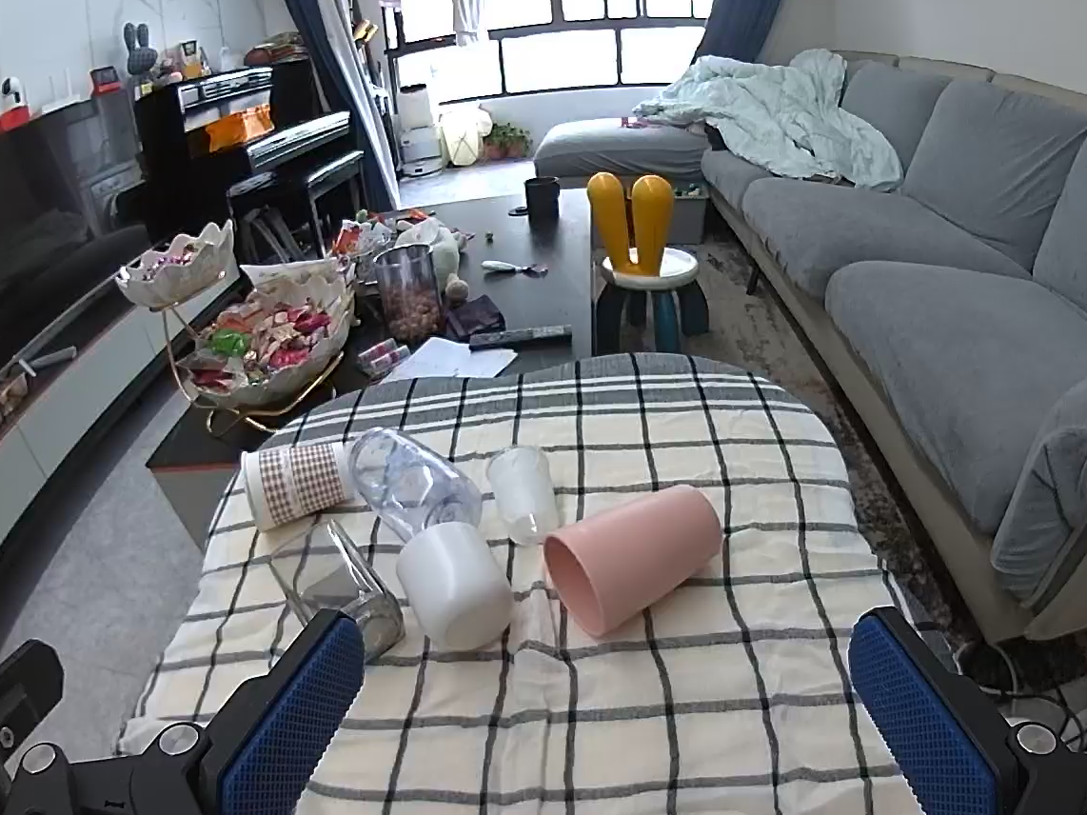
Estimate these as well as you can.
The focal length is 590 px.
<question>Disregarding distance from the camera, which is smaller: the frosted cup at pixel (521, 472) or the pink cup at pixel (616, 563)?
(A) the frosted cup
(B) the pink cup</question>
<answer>(A)</answer>
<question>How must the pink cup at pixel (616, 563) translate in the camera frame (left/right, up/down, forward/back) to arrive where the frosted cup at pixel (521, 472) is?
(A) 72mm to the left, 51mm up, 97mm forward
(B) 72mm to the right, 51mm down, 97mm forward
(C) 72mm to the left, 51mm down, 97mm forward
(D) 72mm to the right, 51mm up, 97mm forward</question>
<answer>(A)</answer>
